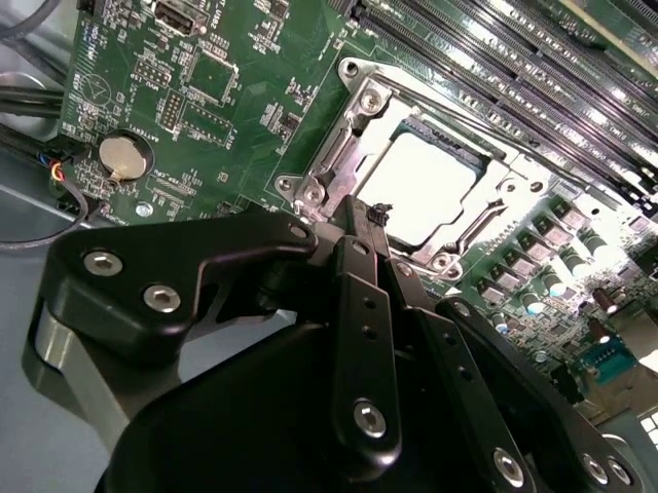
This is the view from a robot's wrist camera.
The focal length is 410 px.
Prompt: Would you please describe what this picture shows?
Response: A black robotic gripper is positioned over a green computer circuit board with a metal-framed socket, long memory slots, a round battery and some cables at the left.

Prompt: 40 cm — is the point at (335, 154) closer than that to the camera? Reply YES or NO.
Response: YES

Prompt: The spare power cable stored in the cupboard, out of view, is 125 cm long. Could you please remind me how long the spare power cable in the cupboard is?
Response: The spare power cable in the cupboard is 125 cm long.

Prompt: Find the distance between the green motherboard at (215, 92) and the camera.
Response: 16 cm

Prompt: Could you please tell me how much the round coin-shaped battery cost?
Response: Sorry, the photo can't show its price.

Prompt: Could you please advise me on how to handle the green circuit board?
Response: Hold it gently by its edges.

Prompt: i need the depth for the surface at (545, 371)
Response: 24 cm

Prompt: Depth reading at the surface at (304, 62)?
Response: 15 cm

